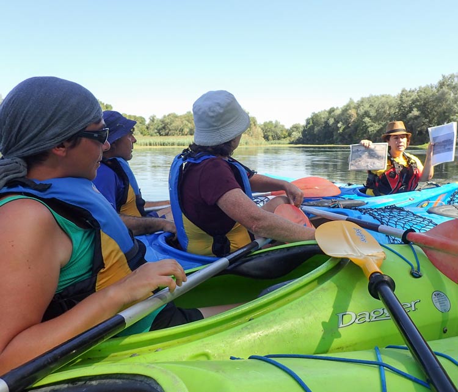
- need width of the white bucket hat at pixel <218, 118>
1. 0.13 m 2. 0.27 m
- 2. 0.27 m
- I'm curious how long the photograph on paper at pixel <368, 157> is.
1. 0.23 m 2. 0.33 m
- 2. 0.33 m
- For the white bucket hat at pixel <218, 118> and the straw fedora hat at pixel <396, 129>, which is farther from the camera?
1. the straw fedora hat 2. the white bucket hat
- 1. the straw fedora hat
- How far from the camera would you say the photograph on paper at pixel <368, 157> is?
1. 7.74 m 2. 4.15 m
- 2. 4.15 m
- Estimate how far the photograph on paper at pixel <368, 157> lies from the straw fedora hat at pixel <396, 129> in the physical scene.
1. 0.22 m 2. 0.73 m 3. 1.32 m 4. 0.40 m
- 4. 0.40 m
